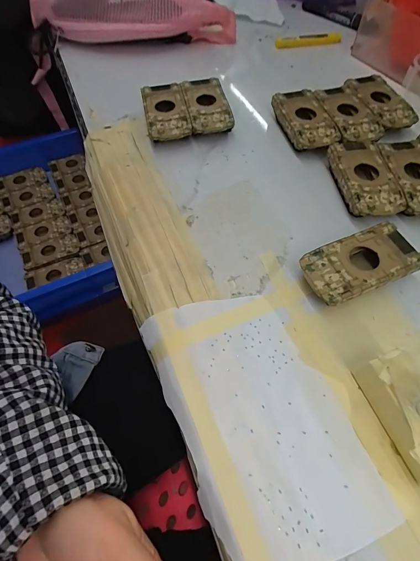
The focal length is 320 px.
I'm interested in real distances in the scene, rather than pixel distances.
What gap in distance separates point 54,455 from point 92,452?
0.025 meters

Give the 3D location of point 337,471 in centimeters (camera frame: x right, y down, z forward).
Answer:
(8.4, 12.6, 20.8)

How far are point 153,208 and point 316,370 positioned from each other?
0.211 metres

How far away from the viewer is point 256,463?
212 millimetres

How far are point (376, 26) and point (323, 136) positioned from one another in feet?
1.015

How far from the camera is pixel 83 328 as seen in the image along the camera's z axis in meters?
0.625

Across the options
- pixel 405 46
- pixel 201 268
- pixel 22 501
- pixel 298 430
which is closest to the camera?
pixel 22 501

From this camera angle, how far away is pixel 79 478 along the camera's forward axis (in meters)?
0.202

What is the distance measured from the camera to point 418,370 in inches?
8.17

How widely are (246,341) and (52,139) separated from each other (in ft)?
2.039

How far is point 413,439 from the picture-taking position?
18.9cm

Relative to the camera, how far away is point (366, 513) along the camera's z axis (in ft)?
0.647

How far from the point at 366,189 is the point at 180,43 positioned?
0.392 metres

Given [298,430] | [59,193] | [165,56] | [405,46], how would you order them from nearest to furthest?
[298,430]
[405,46]
[165,56]
[59,193]

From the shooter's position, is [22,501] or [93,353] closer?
[22,501]

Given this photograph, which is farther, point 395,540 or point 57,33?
point 57,33

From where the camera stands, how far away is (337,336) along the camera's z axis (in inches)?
10.11

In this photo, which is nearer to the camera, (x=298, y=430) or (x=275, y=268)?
(x=298, y=430)

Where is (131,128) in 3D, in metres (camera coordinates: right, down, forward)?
(-0.096, -0.186, 0.388)

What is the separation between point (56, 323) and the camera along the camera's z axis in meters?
0.594

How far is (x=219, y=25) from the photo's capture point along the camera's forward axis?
0.503 meters

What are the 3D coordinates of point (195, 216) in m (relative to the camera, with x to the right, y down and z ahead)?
(-0.015, -0.065, 0.322)

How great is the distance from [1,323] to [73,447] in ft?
0.443
